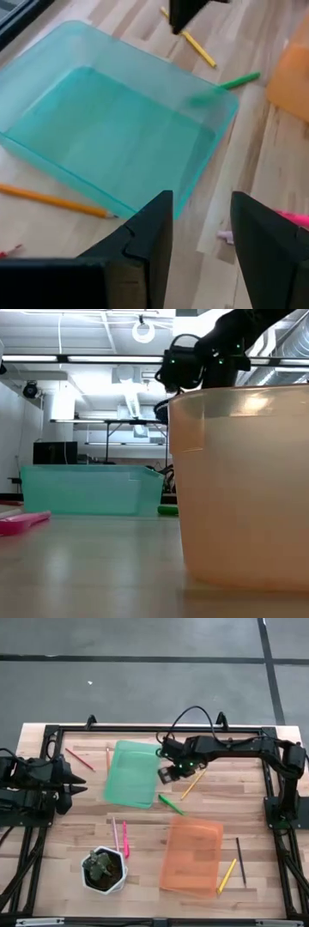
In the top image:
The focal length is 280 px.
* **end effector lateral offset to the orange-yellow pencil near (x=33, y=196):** left 0.175 metres
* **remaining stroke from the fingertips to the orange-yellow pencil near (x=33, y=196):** 0.177 metres
